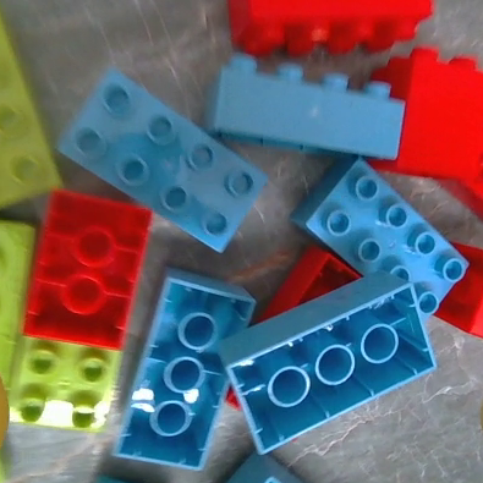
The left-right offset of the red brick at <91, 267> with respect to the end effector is 0.050 metres left.
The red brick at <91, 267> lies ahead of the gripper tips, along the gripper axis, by 0.064 metres.
